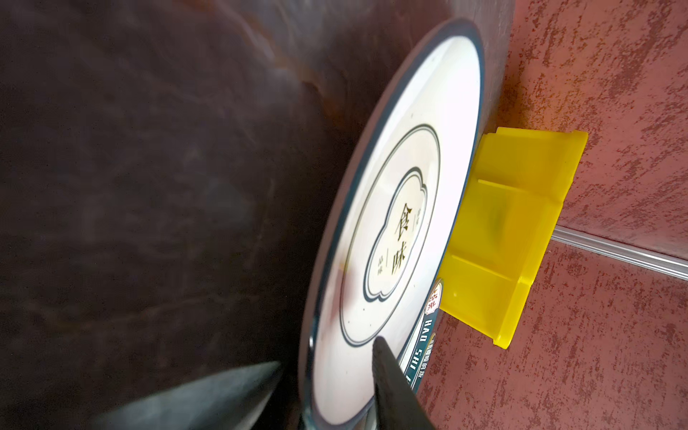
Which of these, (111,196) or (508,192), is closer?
(111,196)

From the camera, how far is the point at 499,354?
67.3 cm

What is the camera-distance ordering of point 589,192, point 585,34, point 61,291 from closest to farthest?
1. point 61,291
2. point 585,34
3. point 589,192

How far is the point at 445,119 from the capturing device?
0.117m

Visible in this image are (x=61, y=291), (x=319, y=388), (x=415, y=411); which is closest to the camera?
(x=61, y=291)

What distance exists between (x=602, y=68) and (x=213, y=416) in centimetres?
46.9

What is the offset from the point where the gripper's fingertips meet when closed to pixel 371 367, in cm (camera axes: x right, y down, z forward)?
(1.8, 3.3, 4.7)

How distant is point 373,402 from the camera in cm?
16.3

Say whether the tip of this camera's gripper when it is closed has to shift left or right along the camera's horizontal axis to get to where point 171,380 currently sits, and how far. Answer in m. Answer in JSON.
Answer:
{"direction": "left", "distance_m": 0.037}

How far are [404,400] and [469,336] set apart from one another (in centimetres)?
79.7

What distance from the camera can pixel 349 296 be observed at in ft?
0.325

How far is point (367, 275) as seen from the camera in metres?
0.110

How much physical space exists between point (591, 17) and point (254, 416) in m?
0.428

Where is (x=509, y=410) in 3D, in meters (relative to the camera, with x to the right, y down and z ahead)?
(0.437, 0.478, 0.630)

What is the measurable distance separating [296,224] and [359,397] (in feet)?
0.352

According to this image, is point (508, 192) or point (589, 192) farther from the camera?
point (589, 192)

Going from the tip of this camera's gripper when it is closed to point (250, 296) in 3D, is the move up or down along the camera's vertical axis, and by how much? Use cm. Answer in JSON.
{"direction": "up", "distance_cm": 3.0}

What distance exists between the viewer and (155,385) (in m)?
0.051

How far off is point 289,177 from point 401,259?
0.105 meters

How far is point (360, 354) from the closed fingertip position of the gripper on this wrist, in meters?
0.040

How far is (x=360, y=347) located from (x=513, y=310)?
0.234 meters

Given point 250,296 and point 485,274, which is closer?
point 250,296

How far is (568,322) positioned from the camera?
0.634 meters

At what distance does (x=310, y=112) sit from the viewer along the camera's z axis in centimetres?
6.4

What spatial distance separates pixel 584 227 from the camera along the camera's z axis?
0.630 metres

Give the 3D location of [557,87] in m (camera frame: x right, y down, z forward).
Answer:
(0.300, -0.164, 0.336)

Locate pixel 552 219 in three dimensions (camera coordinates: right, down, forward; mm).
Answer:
(224, 6, 256)
